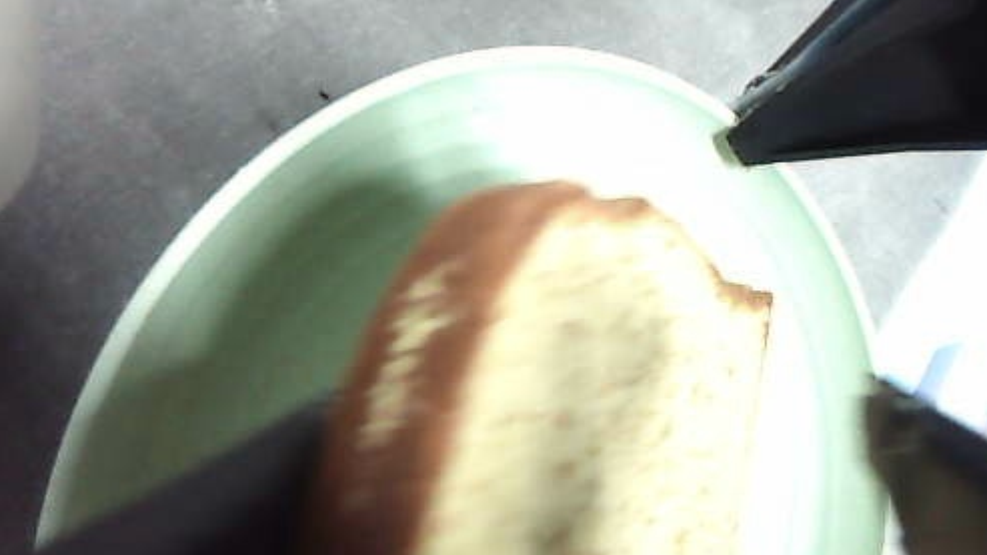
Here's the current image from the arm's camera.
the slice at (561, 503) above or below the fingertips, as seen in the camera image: below
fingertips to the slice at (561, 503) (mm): 30
